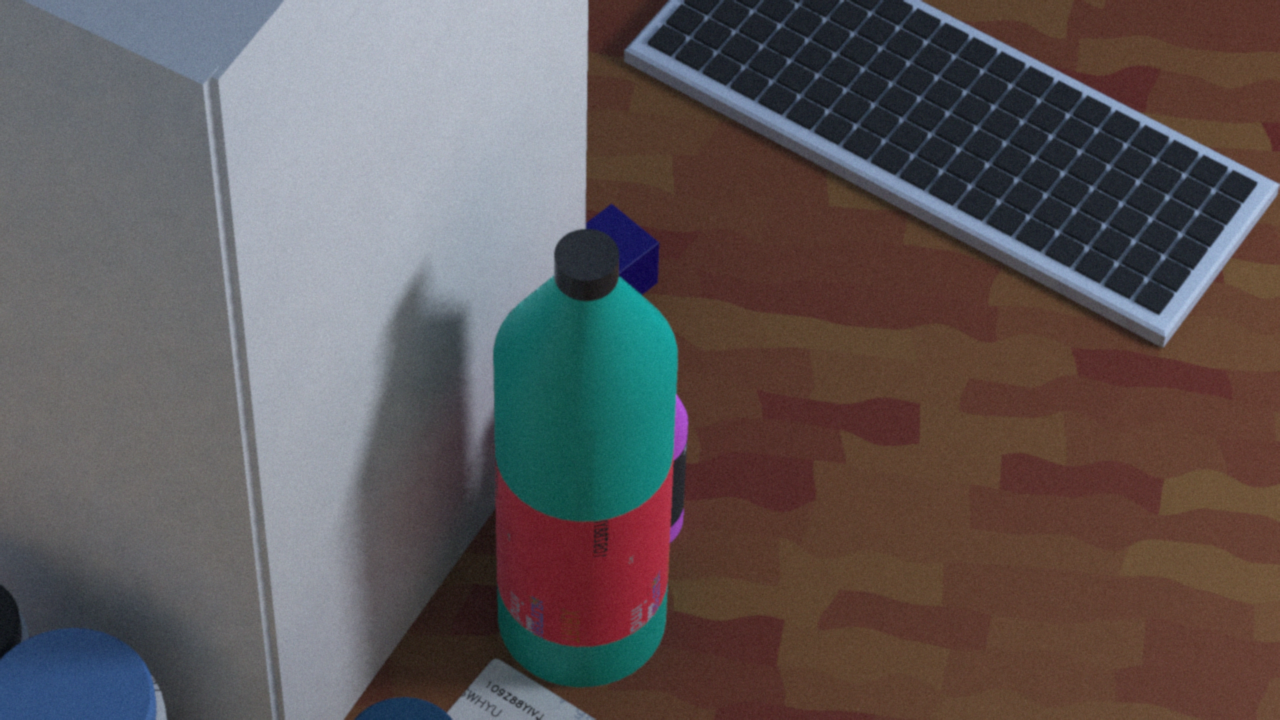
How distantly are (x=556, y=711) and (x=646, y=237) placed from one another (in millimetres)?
286

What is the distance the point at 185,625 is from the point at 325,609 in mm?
69

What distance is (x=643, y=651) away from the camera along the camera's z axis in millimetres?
2050

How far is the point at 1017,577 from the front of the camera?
2097 mm

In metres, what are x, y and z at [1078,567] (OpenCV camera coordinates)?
(0.232, 0.110, 2.102)

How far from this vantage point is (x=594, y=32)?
231.2cm

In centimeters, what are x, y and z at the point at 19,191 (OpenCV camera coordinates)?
(-26.5, -7.2, 169.6)

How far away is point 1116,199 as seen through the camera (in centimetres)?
222.9

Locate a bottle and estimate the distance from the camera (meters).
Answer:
(583, 469), 1.891 meters

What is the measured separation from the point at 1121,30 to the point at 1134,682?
44.4 cm

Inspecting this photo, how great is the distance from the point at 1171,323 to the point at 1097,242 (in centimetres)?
6.5

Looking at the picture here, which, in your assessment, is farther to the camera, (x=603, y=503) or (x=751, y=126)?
(x=751, y=126)

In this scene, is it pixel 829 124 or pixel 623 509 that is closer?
pixel 623 509

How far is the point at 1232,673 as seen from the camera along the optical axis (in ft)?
6.775

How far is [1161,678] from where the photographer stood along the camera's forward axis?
206.3cm

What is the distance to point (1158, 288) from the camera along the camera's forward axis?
7.184ft

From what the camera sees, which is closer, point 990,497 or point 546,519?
point 546,519

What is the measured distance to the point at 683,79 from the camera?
89.61 inches
